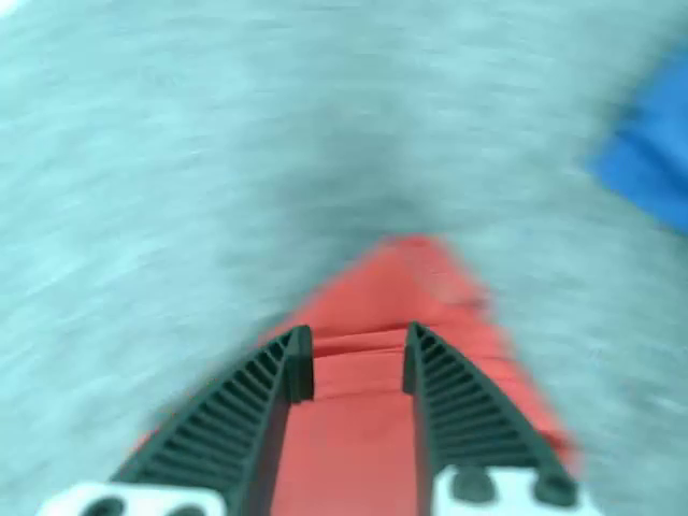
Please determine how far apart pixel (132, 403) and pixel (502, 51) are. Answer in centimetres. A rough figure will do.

About 26 cm, straight-line.

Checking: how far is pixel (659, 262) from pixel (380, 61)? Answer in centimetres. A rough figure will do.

They're about 18 cm apart.

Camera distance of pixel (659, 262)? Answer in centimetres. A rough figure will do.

That's 24 cm.

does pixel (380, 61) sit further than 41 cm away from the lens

nope

